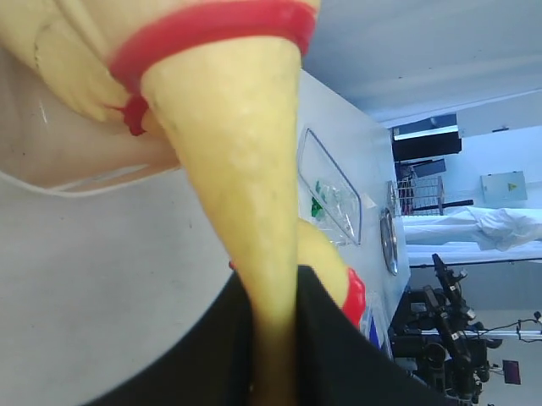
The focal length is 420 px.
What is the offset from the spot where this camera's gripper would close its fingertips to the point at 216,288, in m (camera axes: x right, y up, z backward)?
(-0.066, -0.093, -0.381)

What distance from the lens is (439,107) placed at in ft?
6.910

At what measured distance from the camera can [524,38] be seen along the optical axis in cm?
136.0

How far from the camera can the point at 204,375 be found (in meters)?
0.066

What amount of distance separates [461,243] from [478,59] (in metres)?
2.521

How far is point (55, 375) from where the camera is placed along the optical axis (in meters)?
0.298

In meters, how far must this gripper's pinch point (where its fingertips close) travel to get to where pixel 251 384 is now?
0.028

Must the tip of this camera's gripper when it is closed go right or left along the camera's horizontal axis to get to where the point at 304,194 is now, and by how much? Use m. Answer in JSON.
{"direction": "right", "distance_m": 0.064}

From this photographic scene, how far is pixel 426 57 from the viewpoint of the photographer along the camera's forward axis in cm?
140.6

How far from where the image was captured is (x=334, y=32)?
3.748 feet

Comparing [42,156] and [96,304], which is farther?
[96,304]

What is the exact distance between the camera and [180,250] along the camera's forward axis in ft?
1.482

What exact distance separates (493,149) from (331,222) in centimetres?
513.1

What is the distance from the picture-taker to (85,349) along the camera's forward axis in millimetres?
324

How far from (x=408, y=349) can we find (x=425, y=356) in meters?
0.051

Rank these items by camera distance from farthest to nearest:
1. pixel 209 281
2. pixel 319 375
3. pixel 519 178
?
1. pixel 519 178
2. pixel 209 281
3. pixel 319 375

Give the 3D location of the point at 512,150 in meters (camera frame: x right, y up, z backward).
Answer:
(2.994, 0.407, -5.191)

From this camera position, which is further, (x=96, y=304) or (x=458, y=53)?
(x=458, y=53)

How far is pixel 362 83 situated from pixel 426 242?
2452 millimetres

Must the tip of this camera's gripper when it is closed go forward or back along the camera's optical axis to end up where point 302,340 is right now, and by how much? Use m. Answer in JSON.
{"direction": "back", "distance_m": 0.030}

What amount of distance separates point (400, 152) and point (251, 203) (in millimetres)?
5575

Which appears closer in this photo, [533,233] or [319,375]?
[319,375]

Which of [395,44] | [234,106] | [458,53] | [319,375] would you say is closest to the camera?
[319,375]

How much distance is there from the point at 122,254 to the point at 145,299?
0.051 metres

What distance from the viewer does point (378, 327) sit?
1220 mm

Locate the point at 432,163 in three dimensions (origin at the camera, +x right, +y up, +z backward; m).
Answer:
(2.141, 0.268, -5.523)

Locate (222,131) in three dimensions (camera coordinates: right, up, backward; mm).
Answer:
(-10, 11, -89)
